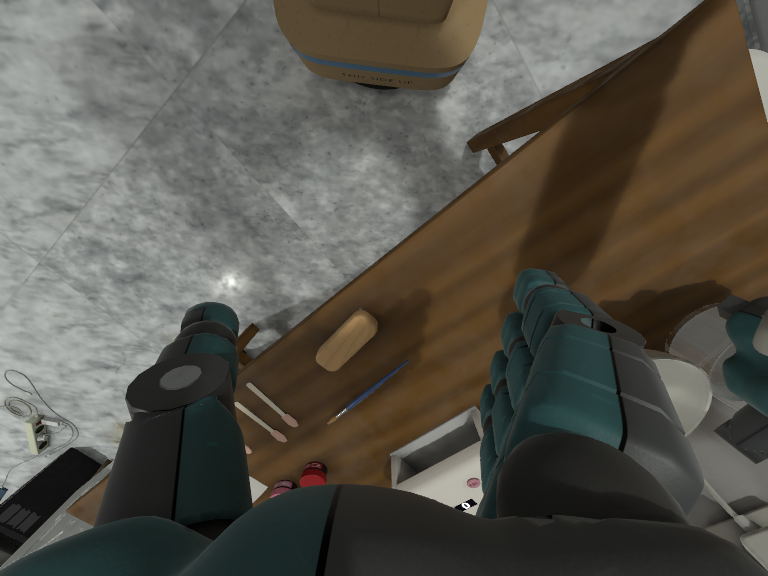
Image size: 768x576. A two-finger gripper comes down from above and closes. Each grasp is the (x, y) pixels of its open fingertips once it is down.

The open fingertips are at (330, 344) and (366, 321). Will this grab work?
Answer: No

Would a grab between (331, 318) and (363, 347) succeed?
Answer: Yes

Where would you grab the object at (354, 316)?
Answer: [[328, 309], [368, 354]]

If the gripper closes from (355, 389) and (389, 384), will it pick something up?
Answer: No

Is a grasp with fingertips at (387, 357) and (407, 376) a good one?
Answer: No

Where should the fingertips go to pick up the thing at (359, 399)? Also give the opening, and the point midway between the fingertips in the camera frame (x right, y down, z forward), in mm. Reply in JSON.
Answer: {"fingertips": [[352, 386], [373, 401]], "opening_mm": 43, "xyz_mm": [-32, 161, 411]}

